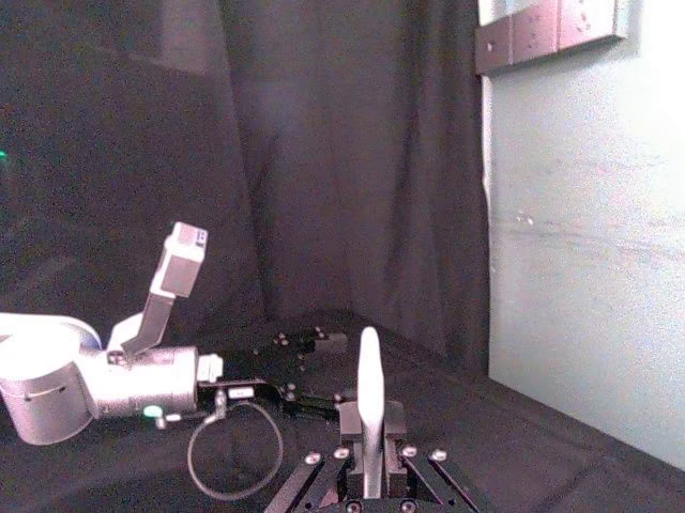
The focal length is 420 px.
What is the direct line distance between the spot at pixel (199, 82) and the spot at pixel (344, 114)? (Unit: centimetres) 27.8
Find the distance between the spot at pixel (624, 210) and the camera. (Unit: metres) 0.689
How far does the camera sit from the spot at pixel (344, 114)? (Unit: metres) 0.848
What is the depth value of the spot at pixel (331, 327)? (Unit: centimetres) 84.4
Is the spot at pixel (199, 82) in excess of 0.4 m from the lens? Yes.
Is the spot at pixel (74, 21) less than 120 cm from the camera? Yes.
